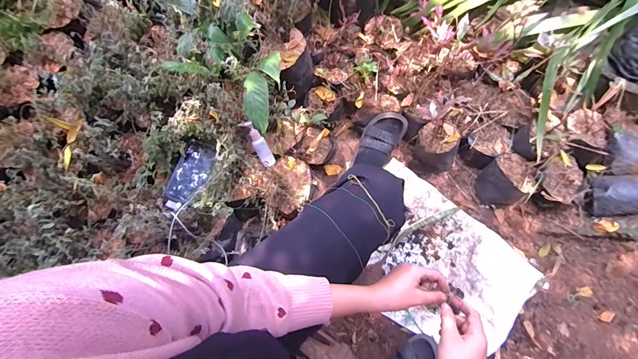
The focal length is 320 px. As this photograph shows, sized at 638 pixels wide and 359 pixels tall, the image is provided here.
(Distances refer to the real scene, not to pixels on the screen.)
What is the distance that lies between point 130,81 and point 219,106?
0.778 ft

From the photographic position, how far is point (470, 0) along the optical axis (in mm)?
902

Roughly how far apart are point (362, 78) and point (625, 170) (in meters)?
0.686

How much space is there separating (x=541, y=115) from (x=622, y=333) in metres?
0.526

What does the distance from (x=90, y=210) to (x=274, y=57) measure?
60.8 centimetres

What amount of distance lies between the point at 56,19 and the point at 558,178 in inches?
59.89

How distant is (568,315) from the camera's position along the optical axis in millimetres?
770

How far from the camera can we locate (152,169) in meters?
0.778

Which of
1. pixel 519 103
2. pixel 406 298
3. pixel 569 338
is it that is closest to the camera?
pixel 406 298

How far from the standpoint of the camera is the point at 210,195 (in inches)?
28.10

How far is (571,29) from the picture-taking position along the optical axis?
0.812m

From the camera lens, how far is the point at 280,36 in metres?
0.867

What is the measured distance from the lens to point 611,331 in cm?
73.0

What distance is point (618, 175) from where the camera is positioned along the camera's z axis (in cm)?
79.1

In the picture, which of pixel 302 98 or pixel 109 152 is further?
pixel 302 98

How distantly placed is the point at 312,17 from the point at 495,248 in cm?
85.7

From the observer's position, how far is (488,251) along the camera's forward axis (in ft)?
2.802

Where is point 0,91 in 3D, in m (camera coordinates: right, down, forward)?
(-0.925, -0.255, 0.944)

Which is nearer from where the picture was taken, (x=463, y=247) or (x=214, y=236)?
(x=214, y=236)

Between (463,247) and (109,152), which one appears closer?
(109,152)

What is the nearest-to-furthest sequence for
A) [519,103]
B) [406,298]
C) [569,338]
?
[406,298] → [569,338] → [519,103]

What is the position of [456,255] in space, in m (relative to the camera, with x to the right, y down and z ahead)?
(0.376, 0.208, 0.888)

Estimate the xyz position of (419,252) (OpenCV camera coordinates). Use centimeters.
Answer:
(28.3, 20.4, 91.3)
